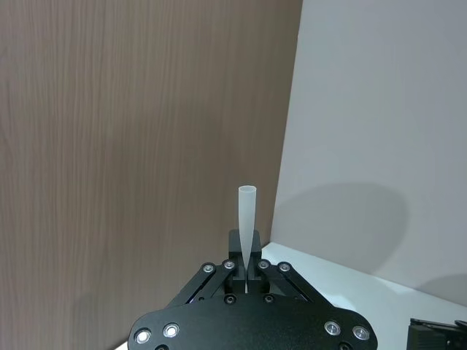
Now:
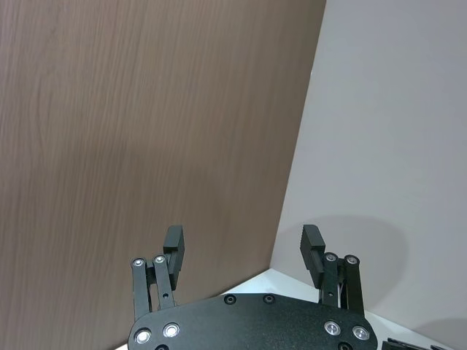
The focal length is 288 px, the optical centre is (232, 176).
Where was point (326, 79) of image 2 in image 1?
[315, 40]
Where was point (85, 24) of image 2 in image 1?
out of view
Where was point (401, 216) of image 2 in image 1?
[401, 178]
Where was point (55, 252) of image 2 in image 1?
[42, 258]
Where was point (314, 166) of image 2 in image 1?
[309, 135]
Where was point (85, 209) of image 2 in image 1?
[69, 208]
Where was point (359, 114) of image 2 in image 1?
[352, 75]
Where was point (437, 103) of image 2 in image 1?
[434, 57]
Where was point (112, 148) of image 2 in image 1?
[90, 138]
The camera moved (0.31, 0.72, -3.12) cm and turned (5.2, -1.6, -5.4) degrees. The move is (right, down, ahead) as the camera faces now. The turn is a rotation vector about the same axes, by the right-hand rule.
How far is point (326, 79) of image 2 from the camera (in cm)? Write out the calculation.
Match in image 1: (315, 40)
Lens distortion: small
Without the rotation = (315, 40) rotated by (-5.2, 1.6, 5.4) degrees = (332, 78)
Disparity in x = 332 - 326 = 6 px, too small to triangulate
Depth by eye ~ 77.9 cm
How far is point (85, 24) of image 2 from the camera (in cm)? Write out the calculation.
Match in image 1: out of view, so can't triangulate
Depth by eye ~ 30.4 cm
